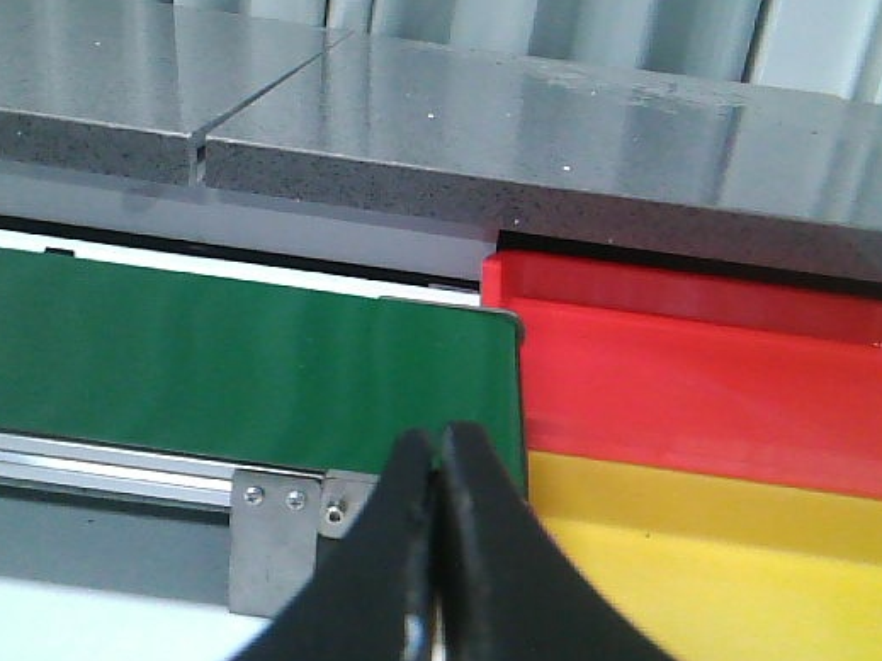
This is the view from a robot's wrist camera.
from the fingertips, is the yellow tray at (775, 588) under 74 cm away
Return JSON. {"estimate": true}
